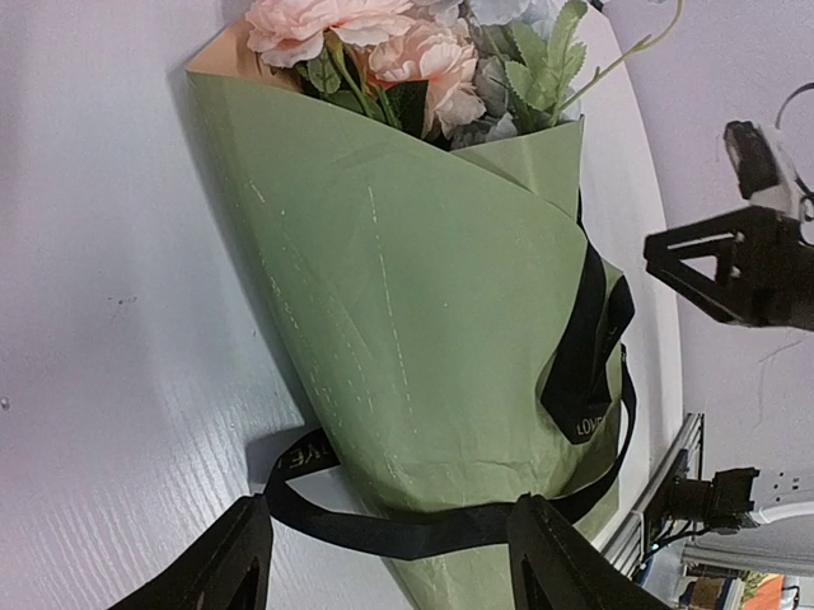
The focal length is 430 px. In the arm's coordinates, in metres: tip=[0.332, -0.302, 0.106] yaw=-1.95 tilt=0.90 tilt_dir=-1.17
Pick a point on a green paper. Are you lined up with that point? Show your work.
Green paper: pixel (407, 280)
Spot straight below the gripper: (239, 443)
Error right in the image ≈ 0.050 m
Error up in the image ≈ 0.068 m
Image right, in the arm's axes = (cos(yaw), sin(yaw)) = (cos(-1.95), sin(-1.95)) = (-0.370, -0.929)
Image up, in the arm's axes = (-sin(yaw), cos(yaw)) = (0.929, -0.370)
Move = error right × image right + error up × image up = 0.050 × (-0.370, -0.929) + 0.068 × (0.929, -0.370) = (0.045, -0.072) m
Goal = tip + move = (0.332, -0.302) + (0.045, -0.072) = (0.377, -0.374) m
Distance to move = √(0.045² + (-0.072)²) = 0.085 m
Lined up (within 0.02 m)? 0.085 ≥ 0.02, so no
